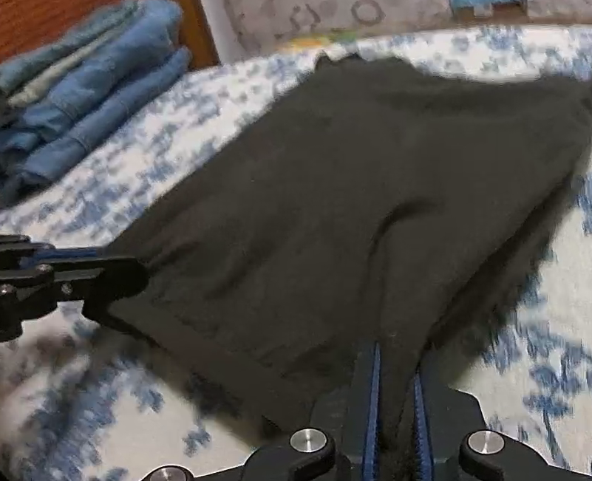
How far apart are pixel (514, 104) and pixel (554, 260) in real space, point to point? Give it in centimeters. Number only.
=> 12.7
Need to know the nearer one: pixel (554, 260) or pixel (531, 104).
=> pixel (554, 260)
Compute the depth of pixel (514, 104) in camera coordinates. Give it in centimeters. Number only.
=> 24.3
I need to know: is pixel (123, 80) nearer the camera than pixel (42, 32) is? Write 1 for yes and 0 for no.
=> 1
